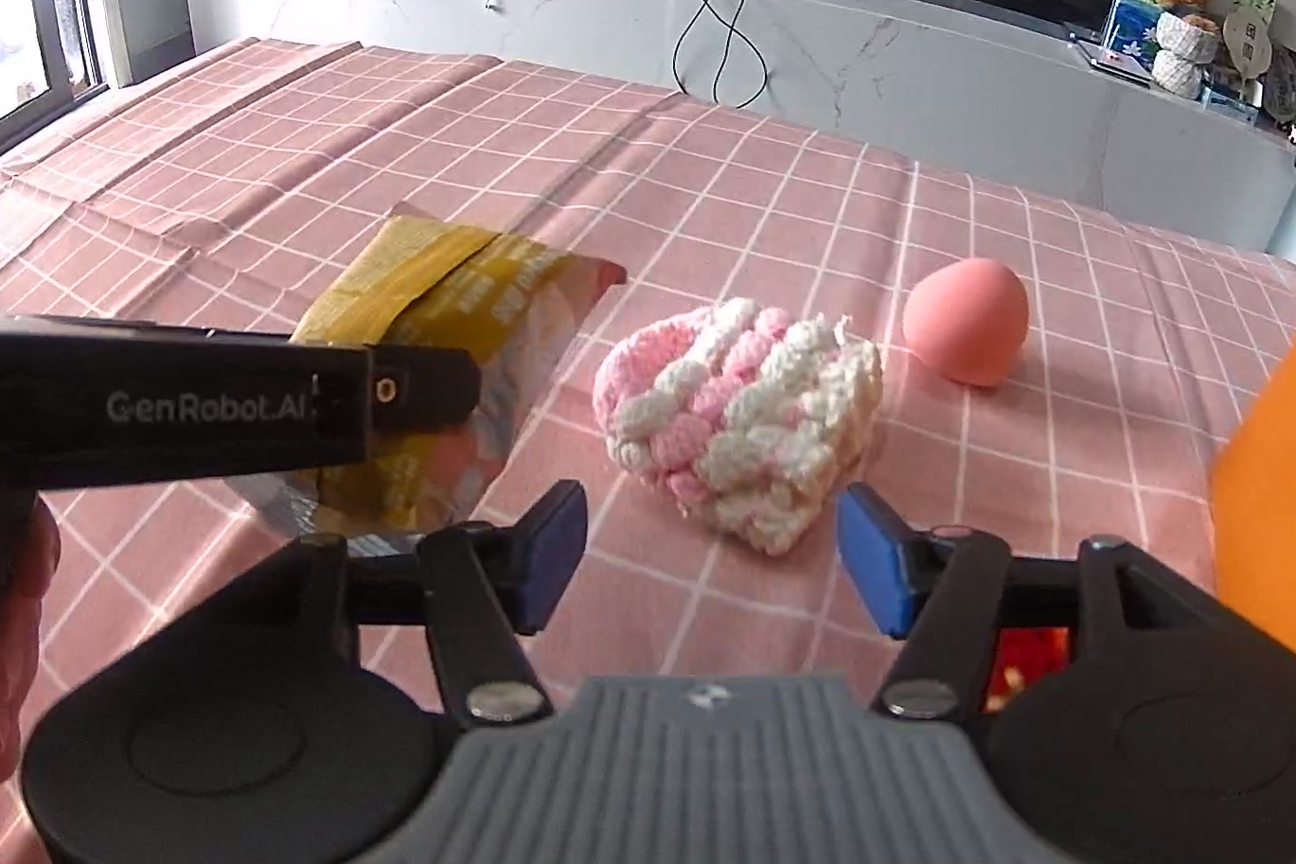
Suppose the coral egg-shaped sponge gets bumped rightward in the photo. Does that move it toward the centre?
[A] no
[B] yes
[A]
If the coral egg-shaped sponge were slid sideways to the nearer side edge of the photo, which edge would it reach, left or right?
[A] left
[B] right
[B]
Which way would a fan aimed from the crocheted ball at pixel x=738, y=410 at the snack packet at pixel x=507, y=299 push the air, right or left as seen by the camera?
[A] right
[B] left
[B]
